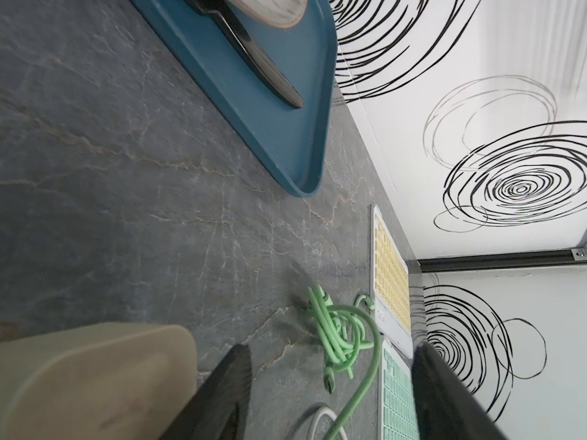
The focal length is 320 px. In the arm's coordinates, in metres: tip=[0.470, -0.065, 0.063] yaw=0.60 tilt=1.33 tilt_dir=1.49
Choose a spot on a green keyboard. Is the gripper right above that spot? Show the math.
Green keyboard: pixel (395, 398)
Spot straight below the gripper: (168, 346)
Error right in the picture: about 0.362 m
Error up in the picture: about -0.083 m
Picture right, in the arm's axes = (cos(yaw), sin(yaw)) = (cos(0.60), sin(0.60)) = (0.825, 0.565)
Picture up, in the arm's axes = (-sin(yaw), cos(yaw)) = (-0.565, 0.825)
Move = error right * picture right + error up * picture up = 0.362 * (0.825, 0.565) + (-0.083) * (-0.565, 0.825) = (0.346, 0.136) m
Target = tip + move = (0.470, -0.065) + (0.346, 0.136) = (0.816, 0.071) m
Length of the move = sqrt(0.346^2 + 0.136^2) = 0.372 m
Lined up (within 0.02 m)? 0.372 >= 0.02, so no
